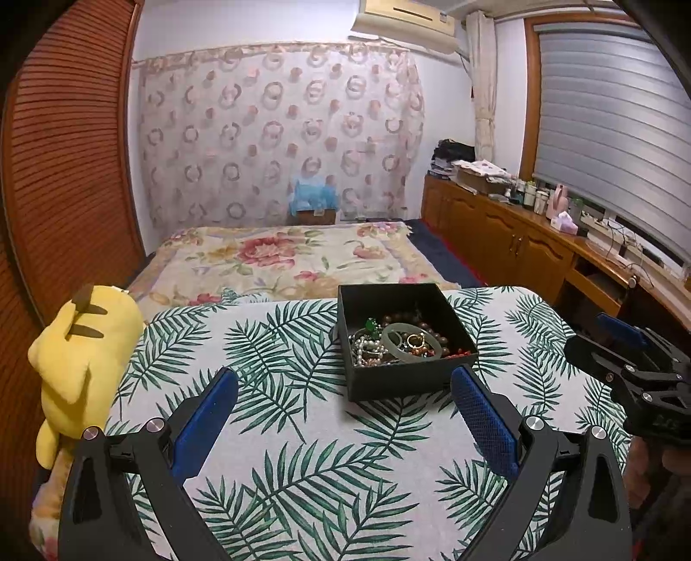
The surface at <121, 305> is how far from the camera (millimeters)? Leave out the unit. 468
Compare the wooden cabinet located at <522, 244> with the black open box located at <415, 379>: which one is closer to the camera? black open box
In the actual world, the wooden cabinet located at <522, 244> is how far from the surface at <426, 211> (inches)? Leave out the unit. 43.8
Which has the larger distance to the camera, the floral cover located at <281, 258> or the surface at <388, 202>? surface at <388, 202>
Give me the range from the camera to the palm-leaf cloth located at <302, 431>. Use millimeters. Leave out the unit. 219
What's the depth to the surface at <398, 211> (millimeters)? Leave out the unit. 2219
